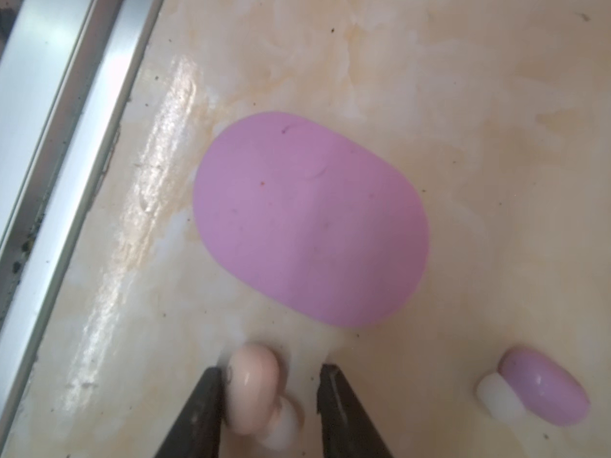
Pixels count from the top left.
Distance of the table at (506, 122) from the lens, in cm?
11.2 cm.
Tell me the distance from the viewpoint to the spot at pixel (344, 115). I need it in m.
0.103 m.
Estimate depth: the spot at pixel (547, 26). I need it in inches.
4.5 in.
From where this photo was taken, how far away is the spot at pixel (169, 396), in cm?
9.8 cm.
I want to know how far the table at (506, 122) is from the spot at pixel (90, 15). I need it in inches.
5.4 in.
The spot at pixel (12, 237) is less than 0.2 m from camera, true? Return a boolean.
True
